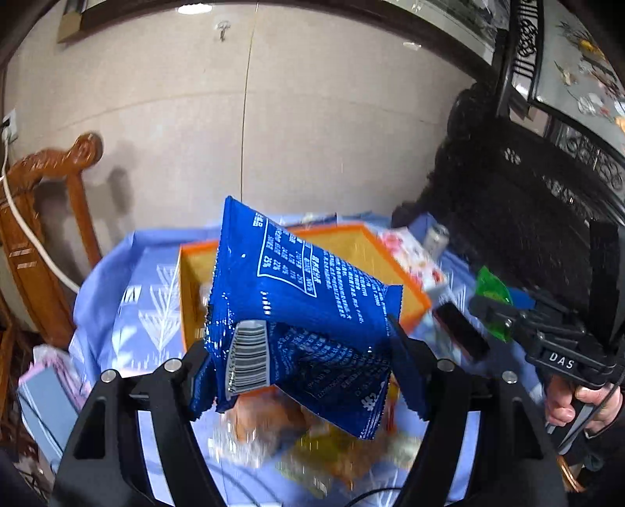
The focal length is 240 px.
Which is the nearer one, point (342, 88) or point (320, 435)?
point (320, 435)

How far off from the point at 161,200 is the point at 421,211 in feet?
2.109

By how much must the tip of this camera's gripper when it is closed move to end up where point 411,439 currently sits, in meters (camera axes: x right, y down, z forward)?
(0.150, 0.231, 0.121)

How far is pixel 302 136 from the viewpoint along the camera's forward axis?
466 millimetres

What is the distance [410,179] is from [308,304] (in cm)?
64.6

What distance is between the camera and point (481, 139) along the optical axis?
45.1 centimetres

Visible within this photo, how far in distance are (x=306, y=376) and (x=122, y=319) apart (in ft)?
1.390

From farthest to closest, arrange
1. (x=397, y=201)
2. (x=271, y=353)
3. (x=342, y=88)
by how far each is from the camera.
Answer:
1. (x=397, y=201)
2. (x=342, y=88)
3. (x=271, y=353)

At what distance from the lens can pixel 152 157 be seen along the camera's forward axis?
15.52 inches

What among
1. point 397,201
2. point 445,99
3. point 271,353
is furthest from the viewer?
point 397,201

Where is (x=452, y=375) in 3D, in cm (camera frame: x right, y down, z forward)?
(4.8, 4.0, 6.3)

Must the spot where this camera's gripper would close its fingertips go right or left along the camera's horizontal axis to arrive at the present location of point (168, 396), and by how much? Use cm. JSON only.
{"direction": "left", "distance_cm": 4.2}

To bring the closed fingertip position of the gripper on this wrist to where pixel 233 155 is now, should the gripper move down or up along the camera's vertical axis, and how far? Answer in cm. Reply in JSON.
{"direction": "up", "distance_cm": 24.8}

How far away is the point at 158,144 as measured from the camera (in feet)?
1.252

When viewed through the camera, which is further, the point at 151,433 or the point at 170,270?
the point at 170,270

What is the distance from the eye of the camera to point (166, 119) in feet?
1.161

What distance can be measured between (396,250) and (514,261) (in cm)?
32.1

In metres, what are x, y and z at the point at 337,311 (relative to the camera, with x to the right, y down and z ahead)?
(0.011, 0.021, 0.094)

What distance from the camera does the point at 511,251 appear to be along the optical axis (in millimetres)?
436

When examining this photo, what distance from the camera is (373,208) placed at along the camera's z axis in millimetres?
651

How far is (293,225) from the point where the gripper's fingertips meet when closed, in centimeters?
46.1

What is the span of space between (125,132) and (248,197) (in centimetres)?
32.7

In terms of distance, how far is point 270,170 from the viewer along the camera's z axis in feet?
1.647

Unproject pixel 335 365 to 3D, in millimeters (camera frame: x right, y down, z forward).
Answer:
(11, 47, 97)

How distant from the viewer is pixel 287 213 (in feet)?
1.934

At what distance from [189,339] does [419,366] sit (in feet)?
0.848

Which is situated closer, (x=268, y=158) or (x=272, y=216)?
(x=268, y=158)
